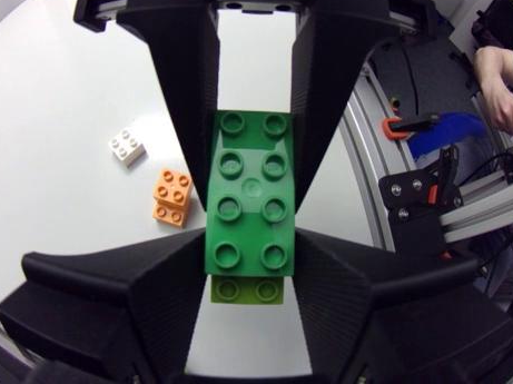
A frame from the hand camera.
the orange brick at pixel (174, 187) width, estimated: 33 mm
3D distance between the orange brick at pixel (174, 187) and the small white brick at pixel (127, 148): 81 mm
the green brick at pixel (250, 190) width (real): 31 mm
